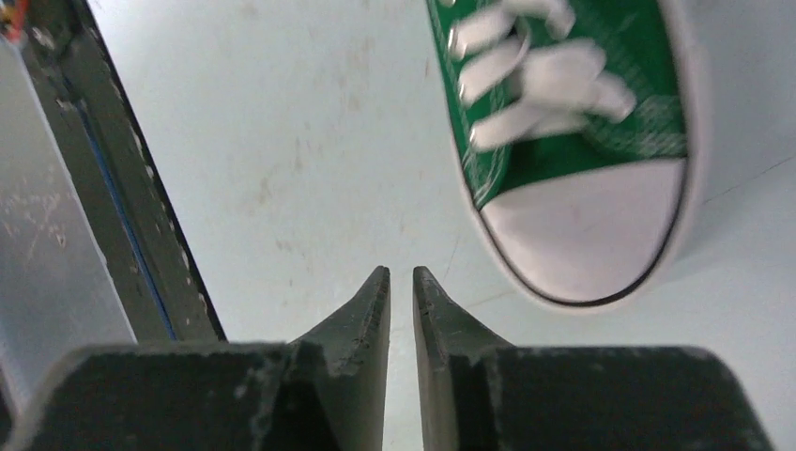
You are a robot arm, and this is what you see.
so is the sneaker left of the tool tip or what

No

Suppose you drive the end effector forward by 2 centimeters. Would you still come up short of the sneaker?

Yes

